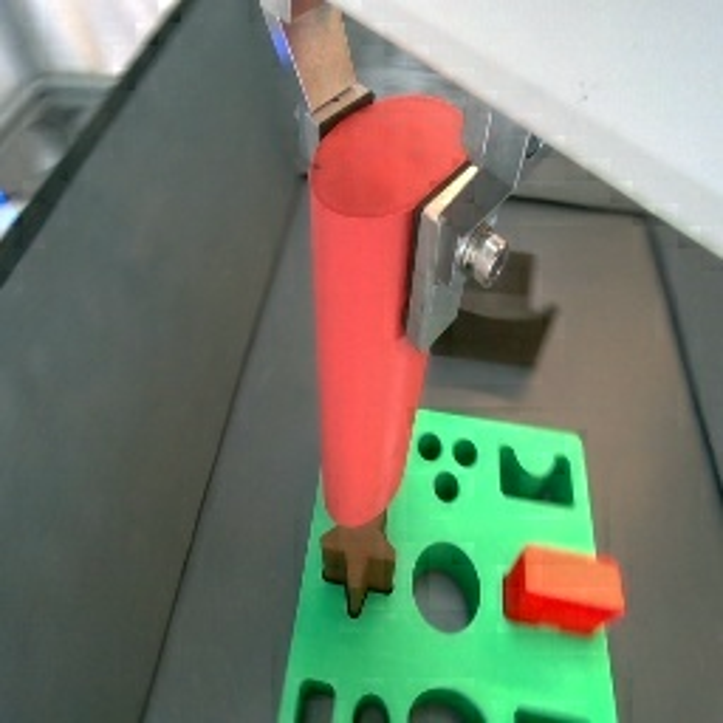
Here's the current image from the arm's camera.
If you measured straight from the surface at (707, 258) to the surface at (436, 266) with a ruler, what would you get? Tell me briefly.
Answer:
roughly 56.7 centimeters
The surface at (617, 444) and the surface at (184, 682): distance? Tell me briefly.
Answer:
44.1 centimeters or so.
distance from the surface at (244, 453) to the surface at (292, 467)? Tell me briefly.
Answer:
Roughly 5.2 centimeters in a straight line.
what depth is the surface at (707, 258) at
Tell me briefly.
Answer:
Estimated at 52.1 centimeters.
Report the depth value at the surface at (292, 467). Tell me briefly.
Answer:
44.8 centimeters.
